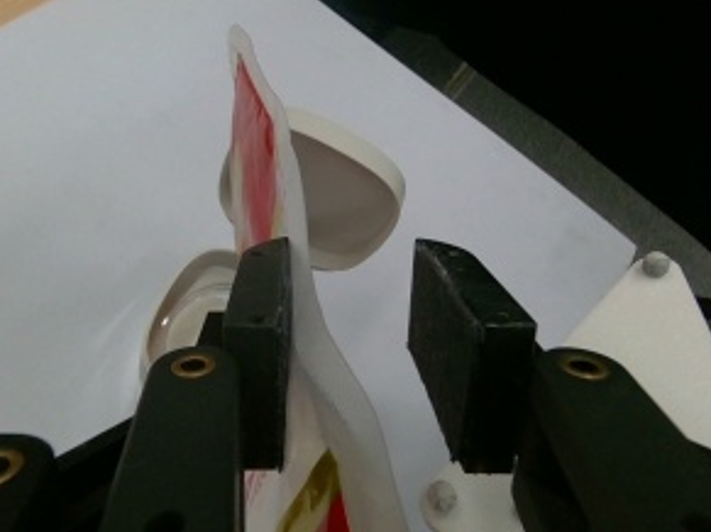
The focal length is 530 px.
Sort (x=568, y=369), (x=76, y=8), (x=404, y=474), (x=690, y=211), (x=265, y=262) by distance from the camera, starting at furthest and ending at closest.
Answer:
(x=690, y=211)
(x=76, y=8)
(x=404, y=474)
(x=265, y=262)
(x=568, y=369)

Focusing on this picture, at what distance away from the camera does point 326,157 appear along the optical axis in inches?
7.82

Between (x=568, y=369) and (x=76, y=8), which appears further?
(x=76, y=8)

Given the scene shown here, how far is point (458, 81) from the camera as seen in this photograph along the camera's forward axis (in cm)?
141.1

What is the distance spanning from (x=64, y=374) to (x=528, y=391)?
0.927ft

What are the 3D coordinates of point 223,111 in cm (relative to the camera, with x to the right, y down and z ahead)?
(-10.2, -11.9, 40.0)

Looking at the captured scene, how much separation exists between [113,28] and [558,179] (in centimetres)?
134.2

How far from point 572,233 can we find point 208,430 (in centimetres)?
46.7

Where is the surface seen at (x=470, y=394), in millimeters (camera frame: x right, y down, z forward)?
(17, 20, 83)

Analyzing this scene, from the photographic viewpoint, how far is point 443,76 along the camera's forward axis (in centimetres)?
140.7

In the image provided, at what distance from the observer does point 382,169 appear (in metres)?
0.20

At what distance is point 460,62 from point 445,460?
48.29 inches

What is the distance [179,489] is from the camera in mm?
51

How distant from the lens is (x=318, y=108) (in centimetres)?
43.4

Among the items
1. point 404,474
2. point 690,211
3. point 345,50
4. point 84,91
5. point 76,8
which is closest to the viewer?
point 404,474

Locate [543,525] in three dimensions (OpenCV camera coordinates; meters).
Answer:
(0.025, 0.035, 0.074)

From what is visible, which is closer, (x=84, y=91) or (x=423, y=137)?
(x=84, y=91)

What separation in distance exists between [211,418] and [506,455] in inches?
1.93

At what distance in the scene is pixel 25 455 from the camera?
2.24 inches

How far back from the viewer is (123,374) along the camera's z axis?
0.30 metres

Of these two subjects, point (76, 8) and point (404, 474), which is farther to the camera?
point (76, 8)

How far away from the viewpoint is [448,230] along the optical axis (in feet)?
1.41

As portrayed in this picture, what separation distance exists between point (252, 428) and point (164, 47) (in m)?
0.40
